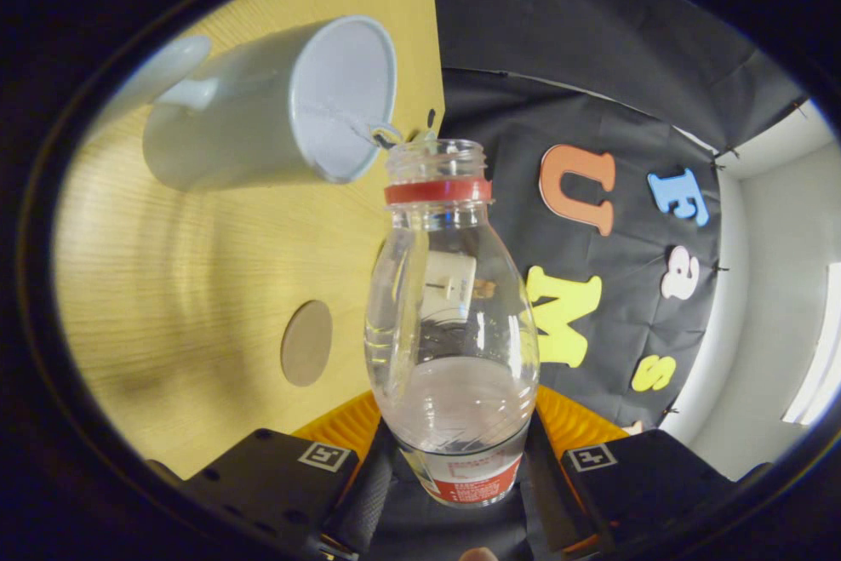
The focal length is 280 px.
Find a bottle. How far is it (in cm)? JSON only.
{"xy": [452, 317], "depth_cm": 8.2}
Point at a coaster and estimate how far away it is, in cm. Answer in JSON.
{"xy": [306, 343], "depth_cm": 32.4}
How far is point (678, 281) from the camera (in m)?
0.945
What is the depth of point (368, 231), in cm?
48.0
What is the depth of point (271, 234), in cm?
23.6
